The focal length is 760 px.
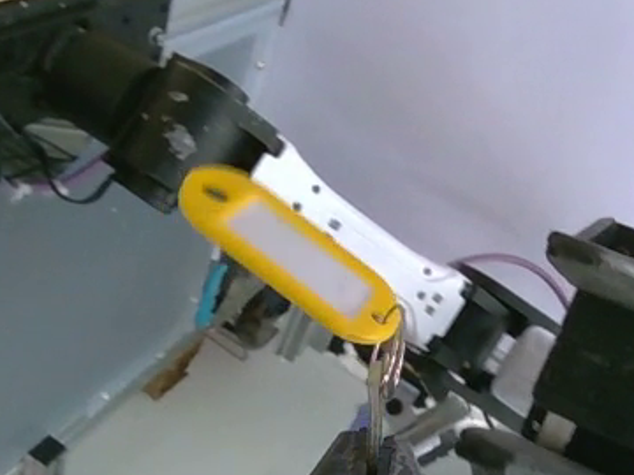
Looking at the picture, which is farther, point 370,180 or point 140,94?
point 370,180

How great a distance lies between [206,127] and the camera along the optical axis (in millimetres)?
468

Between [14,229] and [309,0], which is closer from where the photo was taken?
[14,229]

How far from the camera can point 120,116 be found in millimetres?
492

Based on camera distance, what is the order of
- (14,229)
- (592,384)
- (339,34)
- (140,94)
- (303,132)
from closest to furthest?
1. (592,384)
2. (140,94)
3. (14,229)
4. (339,34)
5. (303,132)

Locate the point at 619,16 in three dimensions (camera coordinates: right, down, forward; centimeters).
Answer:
(25.2, -18.4, 62.1)

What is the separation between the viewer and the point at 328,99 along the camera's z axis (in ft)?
2.618

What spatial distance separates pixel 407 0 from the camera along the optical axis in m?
0.710

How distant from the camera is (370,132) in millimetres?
789

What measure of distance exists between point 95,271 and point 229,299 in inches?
16.70

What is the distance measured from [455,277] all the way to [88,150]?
0.950 feet

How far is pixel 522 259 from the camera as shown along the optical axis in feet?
2.477

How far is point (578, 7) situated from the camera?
635mm

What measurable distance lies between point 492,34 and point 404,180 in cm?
17.7

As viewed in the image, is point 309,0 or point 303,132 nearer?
point 309,0

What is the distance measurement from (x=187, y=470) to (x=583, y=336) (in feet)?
8.897

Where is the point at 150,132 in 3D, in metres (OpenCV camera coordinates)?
(-0.097, -0.061, 0.475)

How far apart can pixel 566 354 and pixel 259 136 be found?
29.6cm

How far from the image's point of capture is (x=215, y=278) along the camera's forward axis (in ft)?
3.399

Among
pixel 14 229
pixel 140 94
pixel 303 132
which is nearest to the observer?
pixel 140 94

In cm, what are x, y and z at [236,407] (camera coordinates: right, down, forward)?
(-30.9, 67.5, 300.7)

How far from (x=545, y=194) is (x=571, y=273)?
0.573 m

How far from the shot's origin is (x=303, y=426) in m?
3.037
